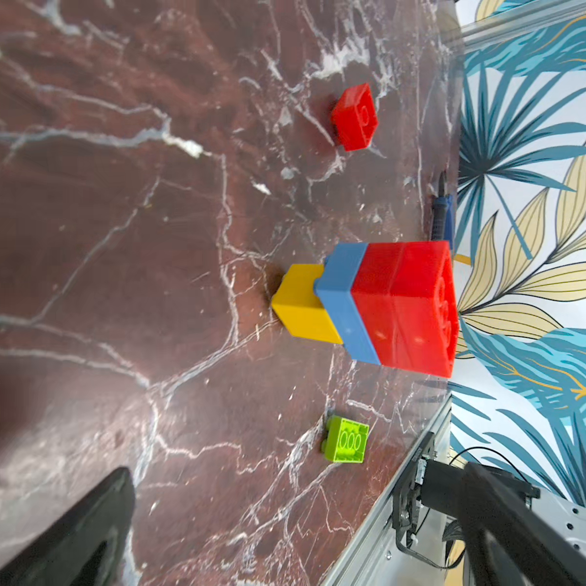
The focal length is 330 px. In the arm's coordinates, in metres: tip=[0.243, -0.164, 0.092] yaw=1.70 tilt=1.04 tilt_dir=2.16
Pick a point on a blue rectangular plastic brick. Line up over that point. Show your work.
Blue rectangular plastic brick: at (334, 285)
Spot straight below the gripper: (140, 413)
Offset right in the picture ≈ 0.070 m
Offset up in the picture ≈ 0.048 m
Picture right, in the arm's axes = (cos(yaw), sin(yaw)) = (cos(1.70), sin(1.70)) = (-0.129, 0.992)
Picture up, in the arm's axes = (-sin(yaw), cos(yaw)) = (-0.992, -0.129)
Move = offset right × picture right + offset up × picture up = 0.070 × (-0.129, 0.992) + 0.048 × (-0.992, -0.129) = (-0.057, 0.063) m
New position = tip + move = (0.243, -0.164) + (-0.057, 0.063) = (0.186, -0.101) m
Length of the move = √((-0.057)² + 0.063²) = 0.085 m
Lined up before the move (within 0.02 m)? 0.085 ≥ 0.02, so no
